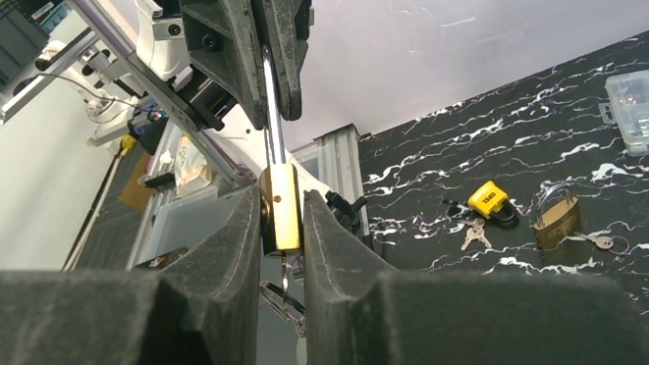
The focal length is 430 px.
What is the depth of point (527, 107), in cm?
74.4
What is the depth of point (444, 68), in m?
0.833
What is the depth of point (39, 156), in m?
2.512
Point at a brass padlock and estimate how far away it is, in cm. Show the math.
Pixel: (556, 225)
Opposite edges: (534, 229), (577, 200)
Size in pixels = sqrt((577 - 534)**2 + (229 - 200)**2) = 52 px
Actual size ~ 6.7 cm
Distance = focal length * actual size / size in pixels = 430 * 6.7 / 52 = 55.4 cm
